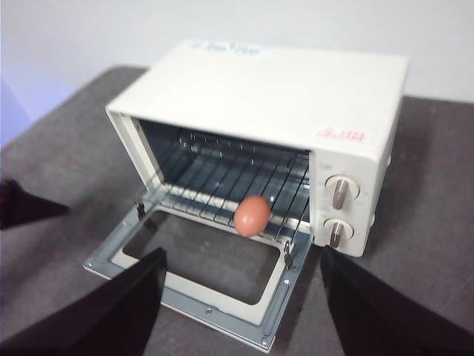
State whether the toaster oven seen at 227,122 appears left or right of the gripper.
left
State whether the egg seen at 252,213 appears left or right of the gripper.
right
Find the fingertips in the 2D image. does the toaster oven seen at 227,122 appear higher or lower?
higher
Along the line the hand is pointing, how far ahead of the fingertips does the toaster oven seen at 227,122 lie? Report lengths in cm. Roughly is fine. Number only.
29
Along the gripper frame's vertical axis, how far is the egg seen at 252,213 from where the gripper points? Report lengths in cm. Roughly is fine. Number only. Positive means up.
-13
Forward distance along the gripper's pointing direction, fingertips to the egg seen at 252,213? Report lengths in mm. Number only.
283
